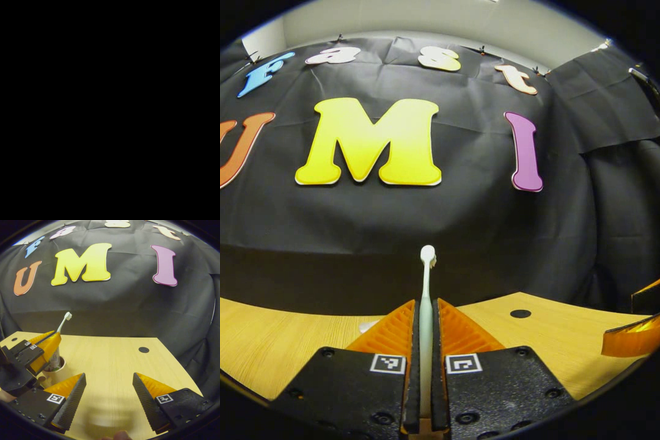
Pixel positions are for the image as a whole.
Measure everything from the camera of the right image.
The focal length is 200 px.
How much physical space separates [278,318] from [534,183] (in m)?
0.835

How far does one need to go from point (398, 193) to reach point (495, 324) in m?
0.410

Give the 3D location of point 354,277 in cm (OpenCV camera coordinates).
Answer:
(-18.8, 14.2, 38.4)

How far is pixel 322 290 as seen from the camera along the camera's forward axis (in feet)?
1.157

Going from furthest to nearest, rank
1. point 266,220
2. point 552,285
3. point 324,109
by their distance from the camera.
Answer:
point 552,285 → point 324,109 → point 266,220

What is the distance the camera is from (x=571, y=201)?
0.675 metres

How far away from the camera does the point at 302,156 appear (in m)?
0.361

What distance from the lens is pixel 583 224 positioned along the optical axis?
697 mm

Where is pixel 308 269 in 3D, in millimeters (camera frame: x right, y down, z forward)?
(-286, 121, 344)

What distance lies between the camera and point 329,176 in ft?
1.257

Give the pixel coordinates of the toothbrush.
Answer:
[426,287]

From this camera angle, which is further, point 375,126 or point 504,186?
point 504,186

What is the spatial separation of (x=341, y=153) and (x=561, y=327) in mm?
682

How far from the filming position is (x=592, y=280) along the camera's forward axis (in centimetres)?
69.7

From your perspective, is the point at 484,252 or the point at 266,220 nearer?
the point at 266,220

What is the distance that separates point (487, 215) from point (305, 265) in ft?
1.533

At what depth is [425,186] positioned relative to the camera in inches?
18.41

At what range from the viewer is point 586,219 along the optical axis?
701mm
